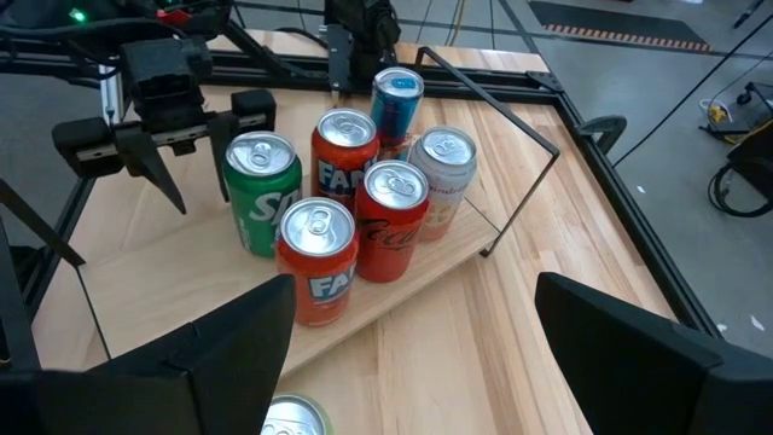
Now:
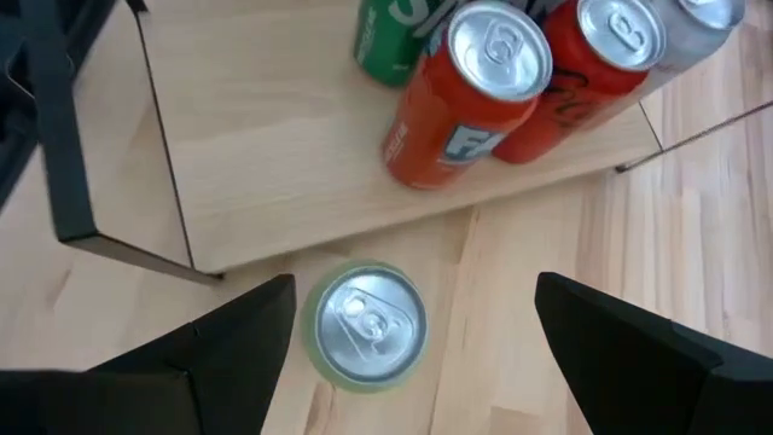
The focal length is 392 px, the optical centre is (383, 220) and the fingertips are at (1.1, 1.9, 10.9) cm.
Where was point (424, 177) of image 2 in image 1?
[314, 317]
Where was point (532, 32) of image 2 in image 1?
[337, 206]
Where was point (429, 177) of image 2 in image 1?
[319, 315]
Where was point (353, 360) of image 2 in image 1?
out of view
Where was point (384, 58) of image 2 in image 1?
[262, 242]
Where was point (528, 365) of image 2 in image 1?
out of view
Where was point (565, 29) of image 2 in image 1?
[364, 196]
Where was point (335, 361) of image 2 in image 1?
out of view
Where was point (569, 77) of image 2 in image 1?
[378, 223]
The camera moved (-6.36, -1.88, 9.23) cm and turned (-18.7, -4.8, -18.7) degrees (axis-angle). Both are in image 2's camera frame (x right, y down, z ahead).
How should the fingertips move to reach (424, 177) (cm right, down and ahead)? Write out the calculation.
Same point in image 1: (314, 317)
Lens distortion: small
Corrected for the turn = (314, 317) rotated by (18.7, 4.8, 18.7) degrees = (342, 168)
Parallax in x = 342 − 424 = -82 px
Pixels from centre = 342 − 383 = -41 px
Depth = (focal length × move right − pixels from centre × move ahead) / parallax = (392 × (-6.36) − (-41) × 9.23) / (-82) = (-2493.12 − (-378.43)) / (-82) = -2114.69 / (-82) = 25.8 cm
Right of the camera = (x − centre x) × depth / focal length = (424 − 383) × 25.8 / 392 = 2.7 cm
Down from the camera = (y − centre y) × depth / focal length = (177 − 220) × 25.8 / 392 = -2.8 cm
Offset = (right, down, depth) − fingertips = (2.7, -2.8, 25.8) − (1.1, 1.9, 10.9) = (1.6, -4.7, 14.9) cm
If I closed now, would that point be between the fingertips? no
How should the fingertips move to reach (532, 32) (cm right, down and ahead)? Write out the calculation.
Same point in image 1: (337, 206)
Lens distortion: small
Corrected for the turn = (337, 206) rotated by (18.7, 4.8, 18.7) degrees = (397, 64)
Parallax in x = 397 − 532 = -135 px
Pixels from centre = 397 − 383 = 14 px
Depth = (focal length × move right − pixels from centre × move ahead) / parallax = (392 × (-6.36) − 14 × 9.23) / (-135) = (-2493.12 − 129.22) / (-135) = -2622.34 / (-135) = 19.4 cm
Right of the camera = (x − centre x) × depth / focal length = (532 − 383) × 19.4 / 392 = 7.4 cm
Down from the camera = (y − centre y) × depth / focal length = (32 − 220) × 19.4 / 392 = -9.3 cm
Offset = (right, down, depth) − fingertips = (7.4, -9.3, 19.4) − (1.1, 1.9, 10.9) = (6.3, -11.2, 8.5) cm
If I closed now, would that point be between the fingertips? no
